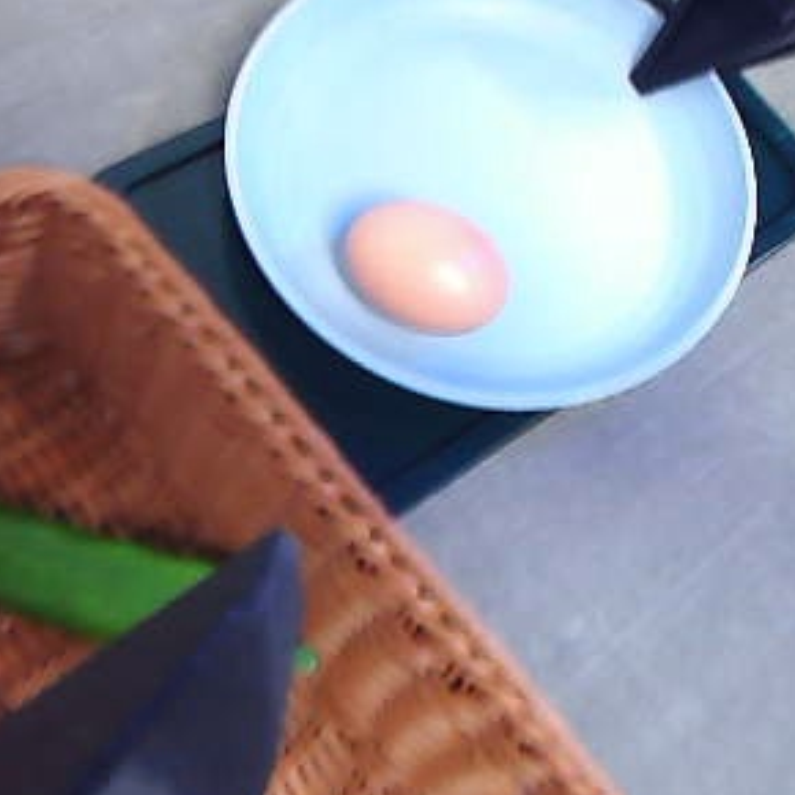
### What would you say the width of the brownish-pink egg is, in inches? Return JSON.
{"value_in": 2.5}

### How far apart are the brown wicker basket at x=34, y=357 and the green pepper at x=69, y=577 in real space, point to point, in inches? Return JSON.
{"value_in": 3.5}

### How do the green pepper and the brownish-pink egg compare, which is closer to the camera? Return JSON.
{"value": "green pepper"}

